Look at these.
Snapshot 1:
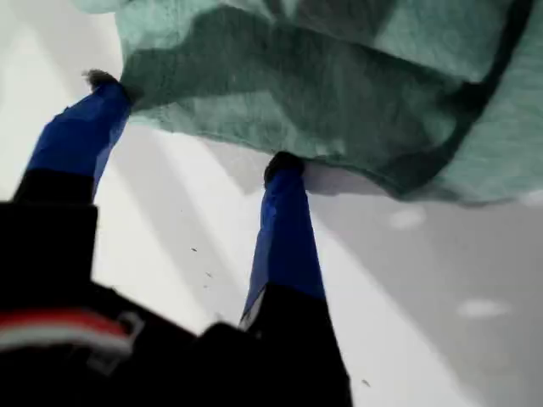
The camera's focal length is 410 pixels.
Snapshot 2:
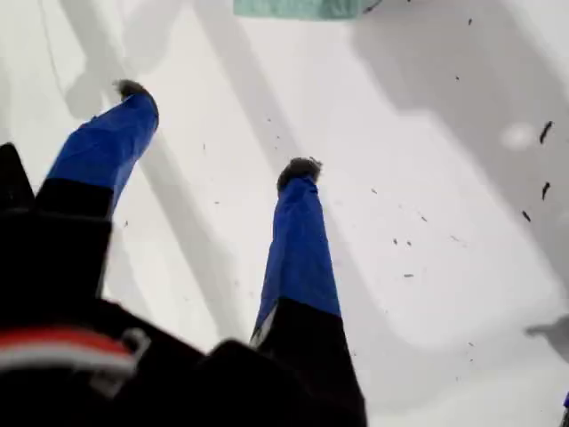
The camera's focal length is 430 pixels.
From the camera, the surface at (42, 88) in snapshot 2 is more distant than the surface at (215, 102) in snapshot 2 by 0.189 m.
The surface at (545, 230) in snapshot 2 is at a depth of 0.249 m.
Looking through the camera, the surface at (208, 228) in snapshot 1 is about 0.223 m away.
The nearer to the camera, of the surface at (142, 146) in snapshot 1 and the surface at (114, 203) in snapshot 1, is the surface at (142, 146) in snapshot 1.
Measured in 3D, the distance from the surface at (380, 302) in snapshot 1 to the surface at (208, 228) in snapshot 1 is 0.095 m.
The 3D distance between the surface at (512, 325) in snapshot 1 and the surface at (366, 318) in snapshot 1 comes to 0.061 m.
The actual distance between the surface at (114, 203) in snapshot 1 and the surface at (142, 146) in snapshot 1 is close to 0.059 m.
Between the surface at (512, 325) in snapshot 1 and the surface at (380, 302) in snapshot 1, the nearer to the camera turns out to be the surface at (512, 325) in snapshot 1.
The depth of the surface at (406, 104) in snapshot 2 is 0.270 m.
